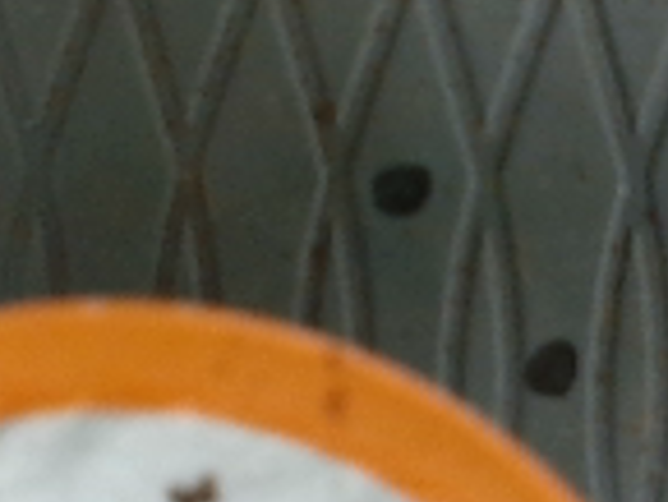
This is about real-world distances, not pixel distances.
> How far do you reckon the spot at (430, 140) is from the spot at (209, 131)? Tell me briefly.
1.5 cm or so.
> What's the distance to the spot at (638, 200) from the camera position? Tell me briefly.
9.1 cm from the camera.
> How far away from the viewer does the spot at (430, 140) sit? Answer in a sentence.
The depth is 9.2 cm.
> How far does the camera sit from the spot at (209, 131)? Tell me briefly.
9.3 cm or so.
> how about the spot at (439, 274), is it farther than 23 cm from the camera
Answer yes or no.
No.
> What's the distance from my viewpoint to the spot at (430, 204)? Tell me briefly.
Roughly 9.3 cm from the viewpoint.
